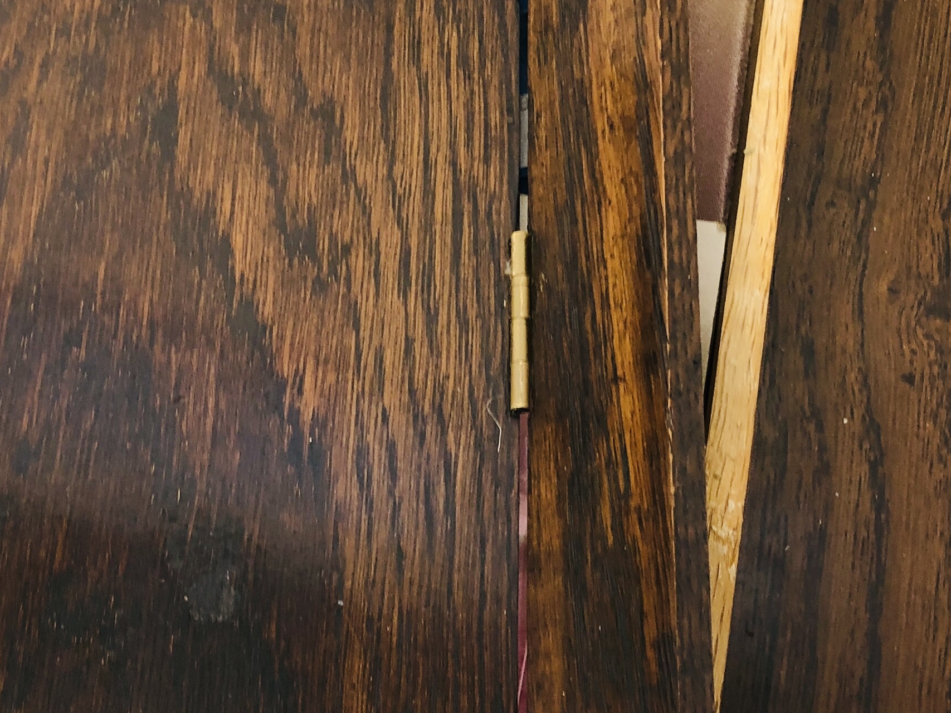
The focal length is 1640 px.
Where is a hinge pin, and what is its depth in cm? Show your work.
Position in the image: (519, 321)
Edges: (519, 232), (519, 411)
Apparent span = 411 - 232 = 179 px
True span: about 3.4 cm
Depth = focal length * true span / apparent span = 1640 * 3.4 / 179 = 31.2 cm
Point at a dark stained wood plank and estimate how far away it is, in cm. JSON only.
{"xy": [130, 120], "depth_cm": 31.8}
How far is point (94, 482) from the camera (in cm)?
29.8
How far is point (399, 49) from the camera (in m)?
0.327
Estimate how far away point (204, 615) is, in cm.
29.1
